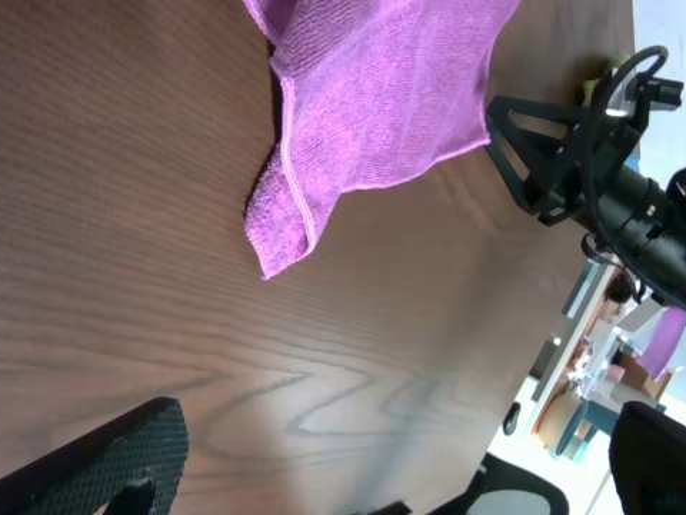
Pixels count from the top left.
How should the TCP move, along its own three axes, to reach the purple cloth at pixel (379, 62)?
Left: 0.3 in, up: 2.2 in and forward: 8.8 in.
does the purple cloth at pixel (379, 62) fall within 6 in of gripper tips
Nope.
